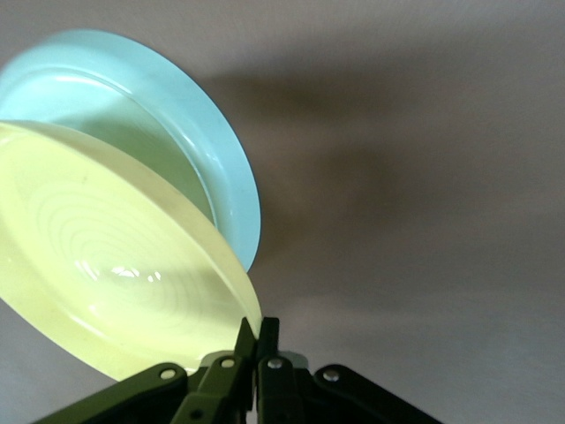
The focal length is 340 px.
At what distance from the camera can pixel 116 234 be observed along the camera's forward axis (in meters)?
0.162

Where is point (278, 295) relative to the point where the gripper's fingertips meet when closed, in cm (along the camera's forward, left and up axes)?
(5.5, -0.7, 0.7)

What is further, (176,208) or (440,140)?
(440,140)

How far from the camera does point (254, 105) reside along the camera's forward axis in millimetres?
165

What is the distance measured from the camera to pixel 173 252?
0.158 metres

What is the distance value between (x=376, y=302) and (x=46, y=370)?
38.5 centimetres

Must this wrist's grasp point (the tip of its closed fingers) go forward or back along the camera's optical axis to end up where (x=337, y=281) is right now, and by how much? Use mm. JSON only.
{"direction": "forward", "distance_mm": 35}

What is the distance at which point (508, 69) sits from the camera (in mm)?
127

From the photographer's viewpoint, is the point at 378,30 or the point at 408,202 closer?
the point at 378,30

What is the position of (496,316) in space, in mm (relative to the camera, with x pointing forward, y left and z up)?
(177, -111, -54)

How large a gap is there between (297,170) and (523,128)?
0.098 m

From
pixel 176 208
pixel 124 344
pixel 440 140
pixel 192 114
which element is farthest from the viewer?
pixel 124 344

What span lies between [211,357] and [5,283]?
136mm

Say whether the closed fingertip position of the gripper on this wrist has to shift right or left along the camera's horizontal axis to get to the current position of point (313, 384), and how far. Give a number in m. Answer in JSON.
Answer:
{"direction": "right", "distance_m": 0.020}

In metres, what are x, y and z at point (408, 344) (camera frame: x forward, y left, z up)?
(0.205, -0.075, -0.079)

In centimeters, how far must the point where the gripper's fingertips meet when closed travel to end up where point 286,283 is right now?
5.2

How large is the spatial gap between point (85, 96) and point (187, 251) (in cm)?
10.1

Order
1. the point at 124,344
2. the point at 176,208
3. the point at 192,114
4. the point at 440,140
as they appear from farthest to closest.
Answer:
the point at 124,344
the point at 192,114
the point at 440,140
the point at 176,208

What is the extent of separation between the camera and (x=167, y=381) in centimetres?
10.6

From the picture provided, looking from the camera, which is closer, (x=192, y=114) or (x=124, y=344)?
(x=192, y=114)

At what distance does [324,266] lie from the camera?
0.646ft

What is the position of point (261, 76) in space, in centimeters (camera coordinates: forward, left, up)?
(15.8, 1.1, 6.3)

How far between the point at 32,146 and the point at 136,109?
0.050 meters

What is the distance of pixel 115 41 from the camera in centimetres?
16.9

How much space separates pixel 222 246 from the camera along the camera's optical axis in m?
0.132

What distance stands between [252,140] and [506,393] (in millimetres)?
206

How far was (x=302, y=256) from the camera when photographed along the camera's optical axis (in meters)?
0.199
